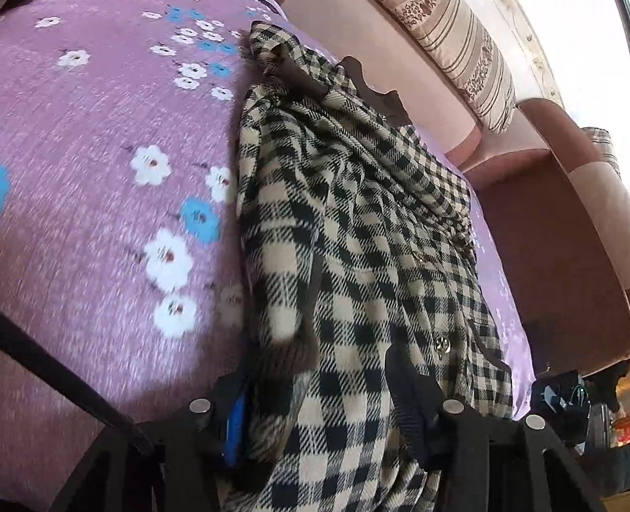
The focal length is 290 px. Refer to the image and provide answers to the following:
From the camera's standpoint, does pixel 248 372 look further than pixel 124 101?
No

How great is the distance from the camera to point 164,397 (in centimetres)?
9.0

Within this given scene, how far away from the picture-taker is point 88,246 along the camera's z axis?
9.0cm

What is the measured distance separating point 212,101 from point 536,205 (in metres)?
1.00

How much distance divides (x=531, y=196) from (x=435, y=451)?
104.8 cm

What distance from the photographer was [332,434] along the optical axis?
12.2 centimetres

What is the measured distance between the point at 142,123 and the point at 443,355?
0.27m

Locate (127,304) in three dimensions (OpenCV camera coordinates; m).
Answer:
(-0.074, 0.018, 0.094)

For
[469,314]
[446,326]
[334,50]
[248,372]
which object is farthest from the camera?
[334,50]

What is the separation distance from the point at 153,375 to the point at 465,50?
88.3cm

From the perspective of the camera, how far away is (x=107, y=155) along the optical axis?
0.359ft

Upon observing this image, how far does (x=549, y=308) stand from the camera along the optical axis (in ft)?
2.05

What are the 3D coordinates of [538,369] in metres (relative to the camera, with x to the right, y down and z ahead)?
(0.628, 0.306, 0.582)

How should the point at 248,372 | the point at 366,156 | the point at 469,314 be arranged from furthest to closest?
the point at 469,314, the point at 366,156, the point at 248,372

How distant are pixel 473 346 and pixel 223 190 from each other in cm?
31.1

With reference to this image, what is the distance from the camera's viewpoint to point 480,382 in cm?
26.7

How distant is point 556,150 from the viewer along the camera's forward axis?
0.70 metres

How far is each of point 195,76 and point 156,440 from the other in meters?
0.23

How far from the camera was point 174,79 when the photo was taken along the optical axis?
16.4cm

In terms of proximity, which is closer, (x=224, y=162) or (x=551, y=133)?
(x=224, y=162)

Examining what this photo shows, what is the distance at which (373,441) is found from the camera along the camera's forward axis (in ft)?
0.45

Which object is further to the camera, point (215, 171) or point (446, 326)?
point (446, 326)

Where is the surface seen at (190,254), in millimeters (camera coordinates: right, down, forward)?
(-57, -1, 123)
